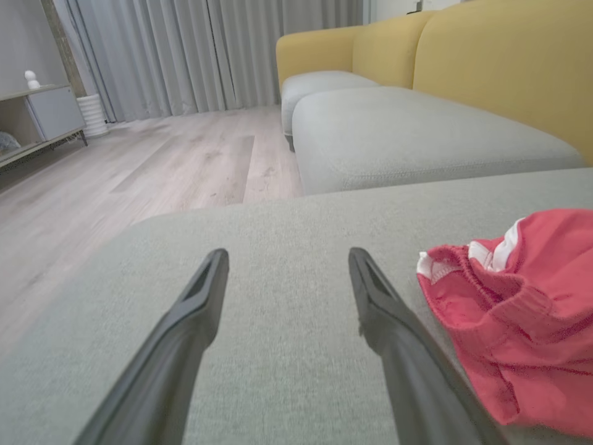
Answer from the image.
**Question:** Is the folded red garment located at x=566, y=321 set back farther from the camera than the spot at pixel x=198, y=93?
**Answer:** no

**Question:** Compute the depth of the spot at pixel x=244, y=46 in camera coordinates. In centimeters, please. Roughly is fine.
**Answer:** 326

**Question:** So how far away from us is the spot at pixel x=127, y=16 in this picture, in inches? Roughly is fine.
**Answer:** 119

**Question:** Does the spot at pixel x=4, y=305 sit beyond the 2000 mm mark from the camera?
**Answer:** no

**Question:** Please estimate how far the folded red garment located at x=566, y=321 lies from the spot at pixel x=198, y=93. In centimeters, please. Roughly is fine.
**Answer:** 380

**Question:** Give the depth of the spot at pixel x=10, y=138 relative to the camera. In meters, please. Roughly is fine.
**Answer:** 1.94

